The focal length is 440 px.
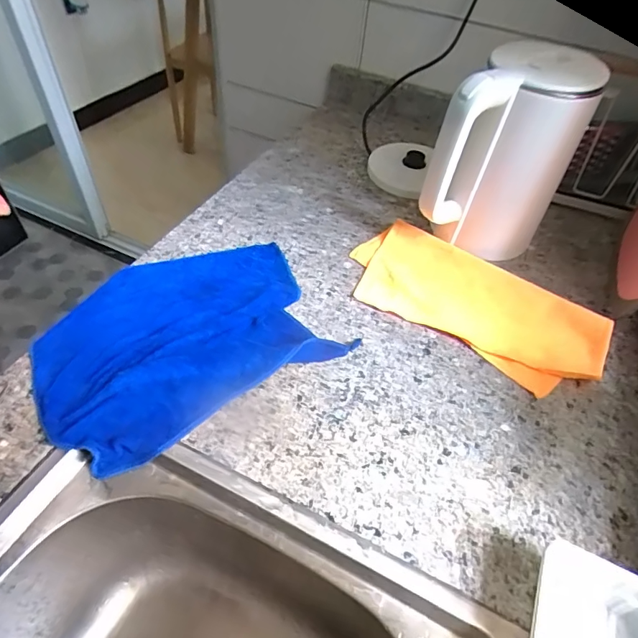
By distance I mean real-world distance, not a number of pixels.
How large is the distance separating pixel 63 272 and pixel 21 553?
1382 millimetres

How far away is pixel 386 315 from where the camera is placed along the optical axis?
1.624ft

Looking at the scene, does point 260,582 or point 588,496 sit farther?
point 260,582

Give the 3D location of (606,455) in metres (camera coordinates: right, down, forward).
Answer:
(0.263, 0.125, 0.400)

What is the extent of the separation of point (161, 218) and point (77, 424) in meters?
1.661

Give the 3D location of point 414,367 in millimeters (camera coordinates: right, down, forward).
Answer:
(99, 50, 454)

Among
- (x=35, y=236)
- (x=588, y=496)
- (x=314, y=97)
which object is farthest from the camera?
(x=35, y=236)

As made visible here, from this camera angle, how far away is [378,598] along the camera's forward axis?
0.329 metres

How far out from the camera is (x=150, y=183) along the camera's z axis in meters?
1.900

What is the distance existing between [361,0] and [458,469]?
29.96 inches

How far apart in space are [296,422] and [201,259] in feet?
0.802

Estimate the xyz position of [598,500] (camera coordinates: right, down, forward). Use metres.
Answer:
(0.239, 0.155, 0.375)

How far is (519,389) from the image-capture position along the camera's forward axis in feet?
1.443

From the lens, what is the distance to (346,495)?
0.365 m

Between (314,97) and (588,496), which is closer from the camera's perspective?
(588,496)

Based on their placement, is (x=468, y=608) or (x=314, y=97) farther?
(x=314, y=97)

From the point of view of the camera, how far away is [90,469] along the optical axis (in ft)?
1.227

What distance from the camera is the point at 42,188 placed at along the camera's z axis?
1603 mm

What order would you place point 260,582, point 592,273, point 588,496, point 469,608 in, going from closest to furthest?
point 469,608
point 588,496
point 260,582
point 592,273

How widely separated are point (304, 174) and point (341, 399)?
1.262ft

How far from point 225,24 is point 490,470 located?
2.993 feet

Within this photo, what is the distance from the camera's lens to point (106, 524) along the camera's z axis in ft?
1.244

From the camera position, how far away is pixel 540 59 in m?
0.445
